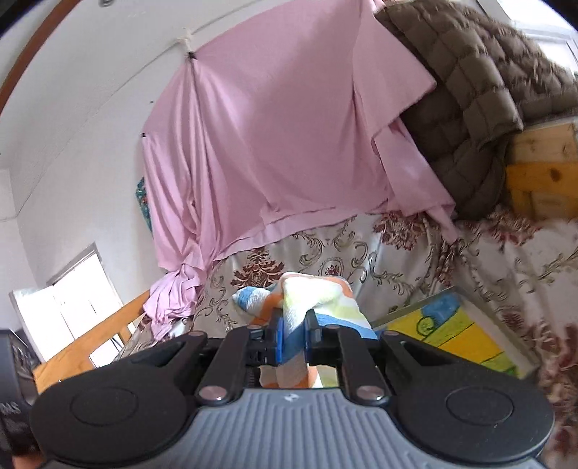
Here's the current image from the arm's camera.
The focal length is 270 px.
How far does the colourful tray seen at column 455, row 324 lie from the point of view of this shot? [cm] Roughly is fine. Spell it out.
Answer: Thirty-five centimetres.
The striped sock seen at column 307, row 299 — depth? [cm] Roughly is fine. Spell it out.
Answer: Fourteen centimetres.
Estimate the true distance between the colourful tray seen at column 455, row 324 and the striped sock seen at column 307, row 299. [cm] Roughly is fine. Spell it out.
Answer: Thirty-four centimetres.
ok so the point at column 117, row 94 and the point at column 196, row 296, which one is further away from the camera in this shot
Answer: The point at column 117, row 94.
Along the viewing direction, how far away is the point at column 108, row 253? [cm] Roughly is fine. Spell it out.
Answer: One hundred twenty-eight centimetres.
